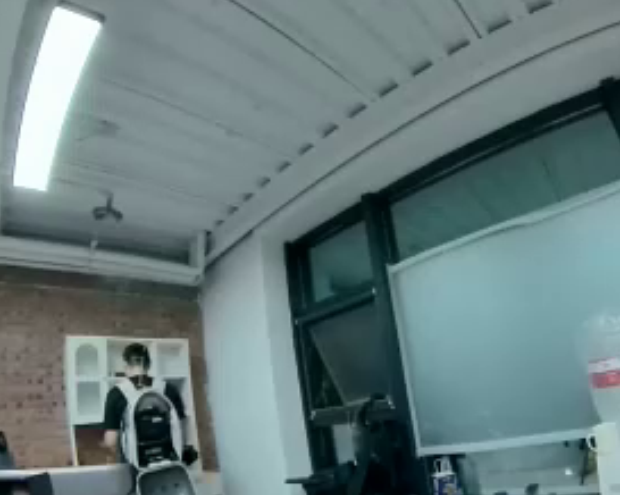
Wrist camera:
How far off is pixel [473, 312] from whoever took this picture, in m?
1.77 m

Does pixel [216, 412] lie farther from the camera than pixel [353, 196]? True or false?
true

Tell me the distance between pixel [353, 196] and pixel [216, 412]. Use m.
2.25 m

Tell me: pixel [389, 457] or pixel [355, 237], which is nearer the camera?
pixel [389, 457]

How far does the camera sit from pixel [250, 146], in m?
2.44 m

distance from camera to pixel [307, 405], in m?
2.49 m

Can you estimate how far pixel [250, 146] is from pixel [307, 405], in m?
1.91 m

